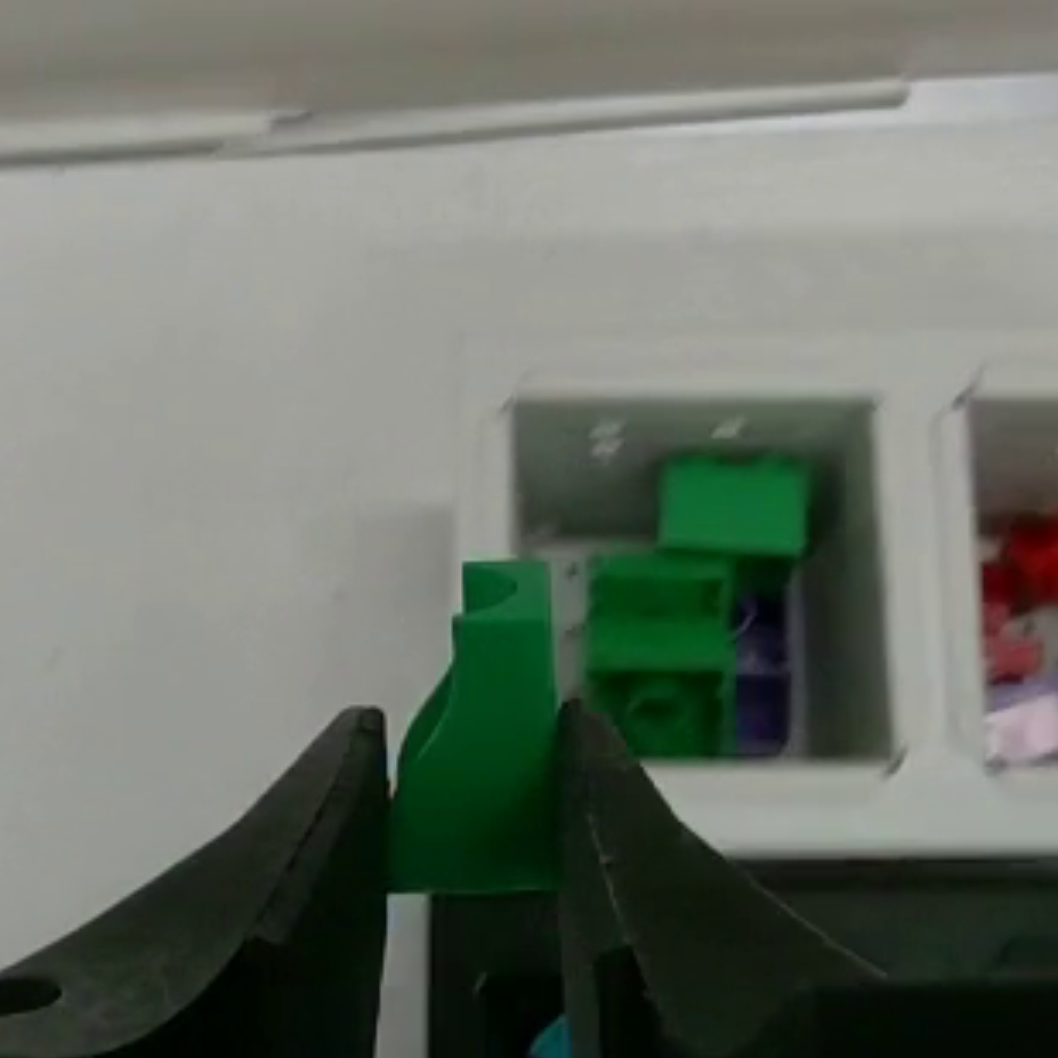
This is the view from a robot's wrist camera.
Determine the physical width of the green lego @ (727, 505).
2 cm or so.
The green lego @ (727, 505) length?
Roughly 3 cm.
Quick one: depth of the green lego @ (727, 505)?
30 cm or so.
